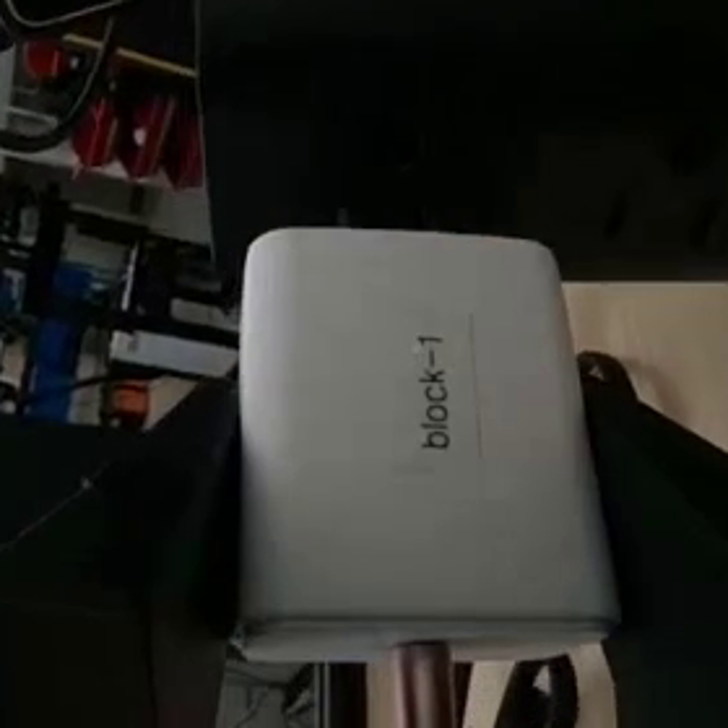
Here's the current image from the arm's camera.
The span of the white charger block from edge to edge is 36 millimeters.
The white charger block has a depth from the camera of 82 millimeters.
